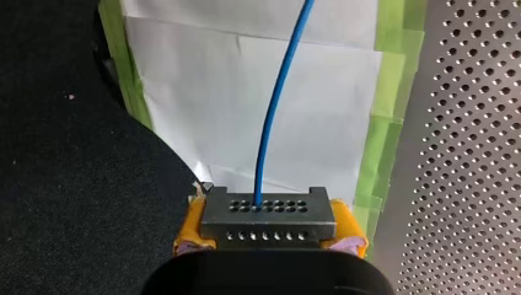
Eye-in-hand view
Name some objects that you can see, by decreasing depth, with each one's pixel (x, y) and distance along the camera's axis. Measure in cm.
1. white paper sheet: [208, 92], 58.0 cm
2. black fabric: [92, 200], 54.7 cm
3. perforated metal panel: [450, 223], 51.3 cm

